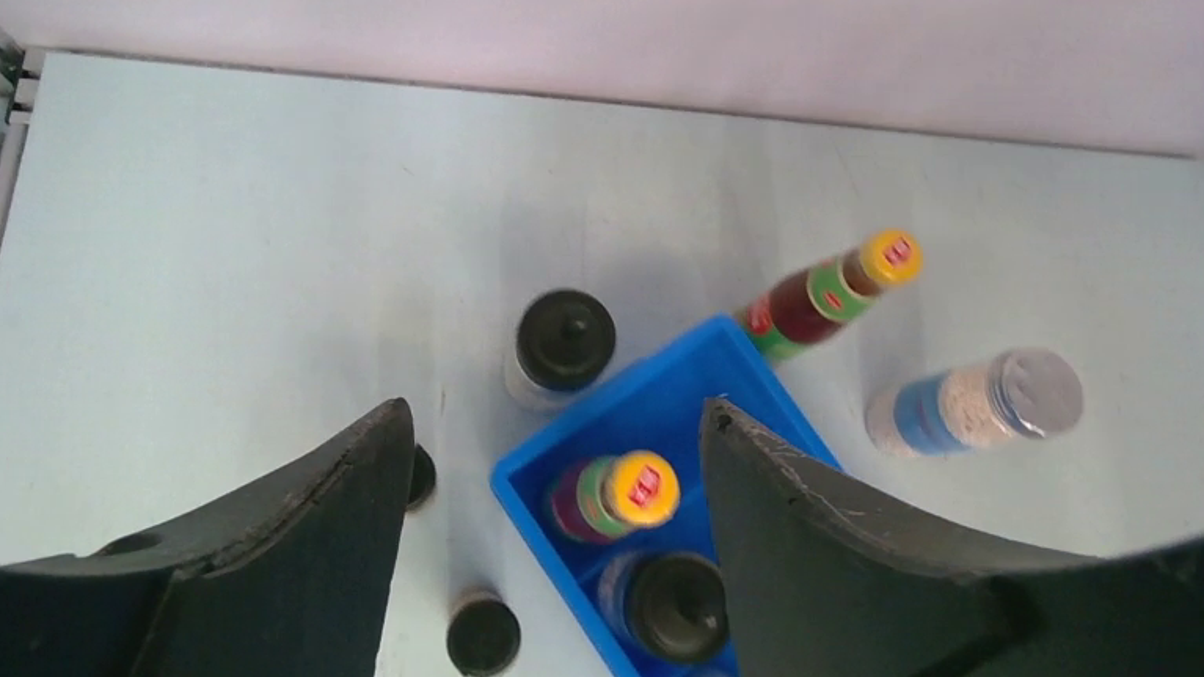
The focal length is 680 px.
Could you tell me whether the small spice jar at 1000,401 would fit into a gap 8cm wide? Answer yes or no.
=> yes
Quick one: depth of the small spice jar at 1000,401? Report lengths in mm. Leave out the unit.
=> 421
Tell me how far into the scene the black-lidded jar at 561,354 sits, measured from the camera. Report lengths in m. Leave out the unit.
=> 0.414
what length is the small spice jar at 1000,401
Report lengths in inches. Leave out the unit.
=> 5.9
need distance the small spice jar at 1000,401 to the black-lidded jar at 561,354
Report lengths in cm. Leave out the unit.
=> 27.8
